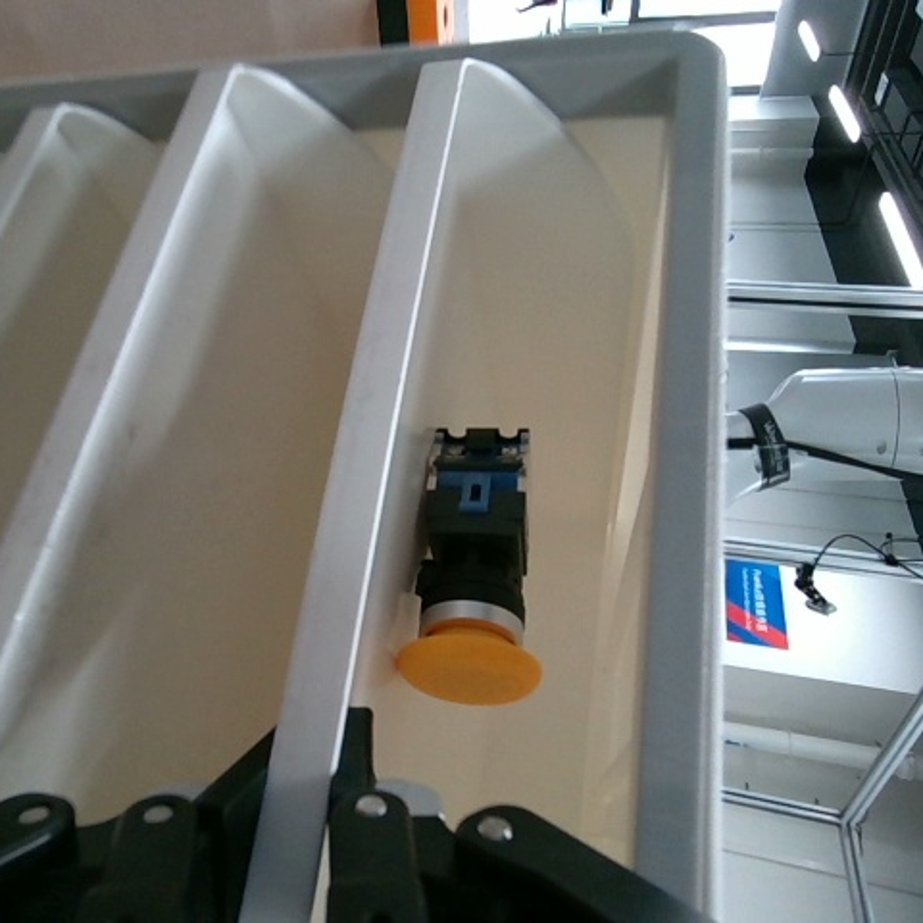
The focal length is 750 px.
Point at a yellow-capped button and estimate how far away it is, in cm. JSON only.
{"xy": [468, 664], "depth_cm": 19.7}
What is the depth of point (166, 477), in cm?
19.1
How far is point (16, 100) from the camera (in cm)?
24.5
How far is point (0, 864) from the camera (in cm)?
9.9
